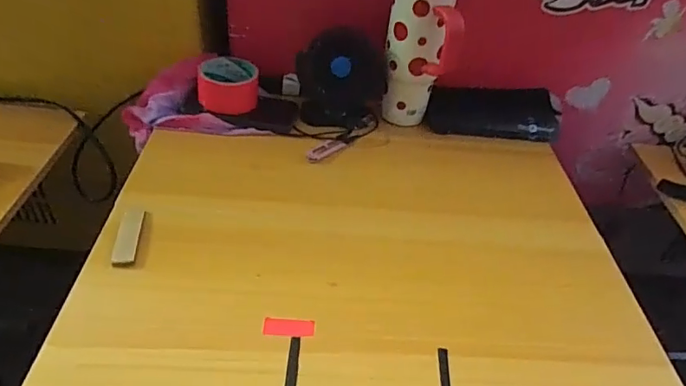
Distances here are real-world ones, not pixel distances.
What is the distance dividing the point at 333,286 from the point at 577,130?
598mm

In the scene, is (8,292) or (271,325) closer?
(271,325)

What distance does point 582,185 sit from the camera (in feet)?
3.106

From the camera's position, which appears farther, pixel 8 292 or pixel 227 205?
pixel 8 292

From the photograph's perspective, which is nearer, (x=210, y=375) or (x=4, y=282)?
(x=210, y=375)

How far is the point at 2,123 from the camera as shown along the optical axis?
0.731 metres

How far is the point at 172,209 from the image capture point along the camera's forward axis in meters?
0.597

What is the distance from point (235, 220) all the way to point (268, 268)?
92mm

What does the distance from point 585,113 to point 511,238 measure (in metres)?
0.422

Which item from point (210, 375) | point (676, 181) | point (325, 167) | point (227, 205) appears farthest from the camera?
point (676, 181)

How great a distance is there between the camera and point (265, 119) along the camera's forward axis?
29.93 inches

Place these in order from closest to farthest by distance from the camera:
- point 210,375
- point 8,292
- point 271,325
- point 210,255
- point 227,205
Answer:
point 210,375 < point 271,325 < point 210,255 < point 227,205 < point 8,292

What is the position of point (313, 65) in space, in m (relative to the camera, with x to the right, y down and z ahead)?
(-0.043, -0.188, 0.728)

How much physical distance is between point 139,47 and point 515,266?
2.634 ft

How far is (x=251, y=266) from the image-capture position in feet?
1.773

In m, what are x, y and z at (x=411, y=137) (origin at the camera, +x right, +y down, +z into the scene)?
(0.106, -0.086, 0.763)

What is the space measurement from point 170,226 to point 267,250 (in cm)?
11.9

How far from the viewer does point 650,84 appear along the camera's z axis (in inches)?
31.88

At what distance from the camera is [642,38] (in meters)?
0.757

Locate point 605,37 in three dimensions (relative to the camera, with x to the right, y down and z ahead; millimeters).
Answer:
(403, -239, 763)

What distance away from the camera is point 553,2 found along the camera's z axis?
2.379 ft

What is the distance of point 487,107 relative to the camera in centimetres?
77.6

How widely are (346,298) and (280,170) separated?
0.223 metres
